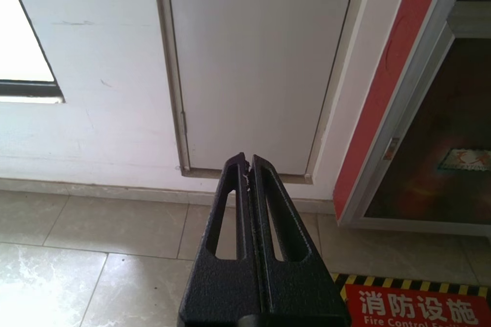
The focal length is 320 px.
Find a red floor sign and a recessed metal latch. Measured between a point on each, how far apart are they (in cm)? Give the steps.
Red floor sign: at (400, 317), depth ≈ 113.3 cm
Recessed metal latch: at (393, 142), depth ≈ 92.4 cm
Difference in the image plane ≈ 62.3 cm
Depth difference = 113.3 − 92.4 = 20.9 cm
Straight-line distance = √(difference in the image plane² + depth difference²) = √(62.3² + 20.9²) = 65.7 cm
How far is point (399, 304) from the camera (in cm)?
116.3
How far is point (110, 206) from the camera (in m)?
1.497
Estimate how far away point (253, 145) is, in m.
1.266
